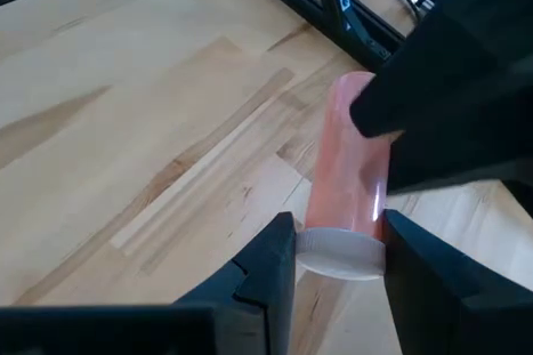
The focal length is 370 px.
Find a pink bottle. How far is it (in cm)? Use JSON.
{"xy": [340, 249], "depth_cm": 9.0}
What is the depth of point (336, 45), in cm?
45.1
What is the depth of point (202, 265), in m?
0.28
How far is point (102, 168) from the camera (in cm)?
29.0
